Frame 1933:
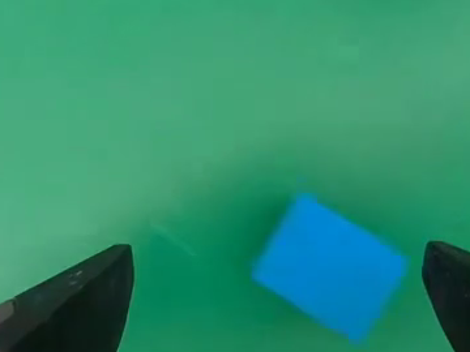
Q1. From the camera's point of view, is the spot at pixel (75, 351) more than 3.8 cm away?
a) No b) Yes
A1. b

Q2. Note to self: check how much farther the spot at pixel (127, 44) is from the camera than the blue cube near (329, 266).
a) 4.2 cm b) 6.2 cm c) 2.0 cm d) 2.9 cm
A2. a

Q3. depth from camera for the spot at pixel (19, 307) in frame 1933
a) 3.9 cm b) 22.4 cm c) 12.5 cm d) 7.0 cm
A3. d

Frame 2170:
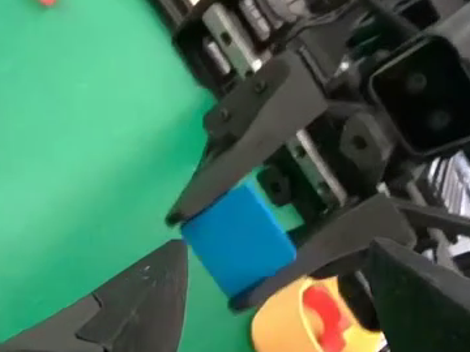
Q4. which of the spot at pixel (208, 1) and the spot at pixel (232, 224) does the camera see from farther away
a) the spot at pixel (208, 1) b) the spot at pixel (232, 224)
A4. a

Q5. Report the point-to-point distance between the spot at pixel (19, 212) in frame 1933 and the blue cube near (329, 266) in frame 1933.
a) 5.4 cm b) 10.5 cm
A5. b

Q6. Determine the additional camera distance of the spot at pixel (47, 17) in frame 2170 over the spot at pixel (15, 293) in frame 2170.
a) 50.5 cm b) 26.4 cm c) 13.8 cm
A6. c

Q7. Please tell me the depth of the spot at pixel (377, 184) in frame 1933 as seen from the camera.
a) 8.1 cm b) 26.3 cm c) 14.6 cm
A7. c

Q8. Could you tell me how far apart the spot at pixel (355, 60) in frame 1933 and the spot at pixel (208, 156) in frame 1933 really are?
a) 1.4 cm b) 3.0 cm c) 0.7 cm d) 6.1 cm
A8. d

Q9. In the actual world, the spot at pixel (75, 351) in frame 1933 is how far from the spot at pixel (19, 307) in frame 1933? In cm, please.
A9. 1.4 cm

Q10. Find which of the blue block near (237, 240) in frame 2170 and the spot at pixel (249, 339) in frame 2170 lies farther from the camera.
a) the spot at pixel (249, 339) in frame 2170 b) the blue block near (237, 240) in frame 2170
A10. a

